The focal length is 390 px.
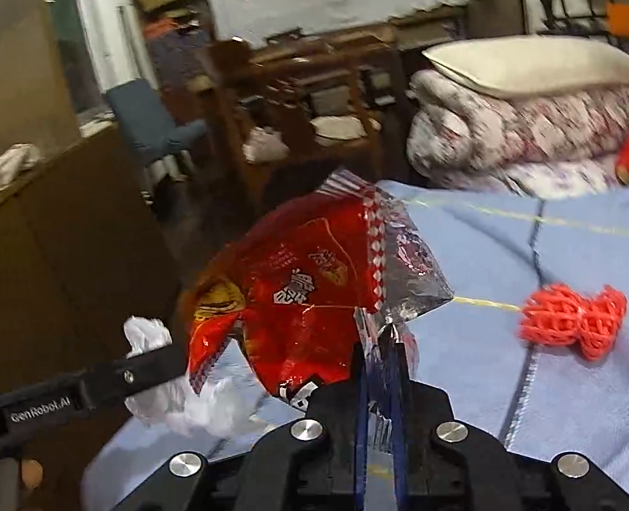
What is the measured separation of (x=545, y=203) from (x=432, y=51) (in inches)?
36.91

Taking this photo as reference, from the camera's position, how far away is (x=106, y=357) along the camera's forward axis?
0.85 m

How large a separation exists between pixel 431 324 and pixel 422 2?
10.185 ft

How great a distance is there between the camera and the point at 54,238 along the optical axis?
0.75 metres

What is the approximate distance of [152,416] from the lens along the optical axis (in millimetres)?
182

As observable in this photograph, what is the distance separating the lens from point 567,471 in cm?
5.5

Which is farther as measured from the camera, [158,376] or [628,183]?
[628,183]

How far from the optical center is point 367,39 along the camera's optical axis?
1.39m

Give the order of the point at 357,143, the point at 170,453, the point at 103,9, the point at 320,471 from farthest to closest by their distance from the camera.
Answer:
1. the point at 103,9
2. the point at 357,143
3. the point at 170,453
4. the point at 320,471

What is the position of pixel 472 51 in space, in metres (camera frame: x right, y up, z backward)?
(0.437, 0.599, -0.959)

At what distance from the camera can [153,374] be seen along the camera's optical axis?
0.580ft

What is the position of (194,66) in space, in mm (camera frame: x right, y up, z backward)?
(-1031, 1513, -2838)

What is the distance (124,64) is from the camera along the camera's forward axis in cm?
239.7

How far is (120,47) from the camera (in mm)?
2333

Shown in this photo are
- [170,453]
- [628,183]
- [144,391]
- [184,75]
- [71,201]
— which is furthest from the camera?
[184,75]

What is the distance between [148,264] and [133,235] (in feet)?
0.37

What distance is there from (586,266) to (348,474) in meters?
0.31

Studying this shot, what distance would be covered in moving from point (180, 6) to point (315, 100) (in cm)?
149.2

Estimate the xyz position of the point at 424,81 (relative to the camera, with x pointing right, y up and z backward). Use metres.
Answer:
(0.323, 0.541, -1.092)

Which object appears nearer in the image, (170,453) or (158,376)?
(158,376)

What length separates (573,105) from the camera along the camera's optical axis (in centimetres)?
82.6

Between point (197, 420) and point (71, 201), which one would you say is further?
point (71, 201)

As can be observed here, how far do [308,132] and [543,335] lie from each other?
3.037 ft
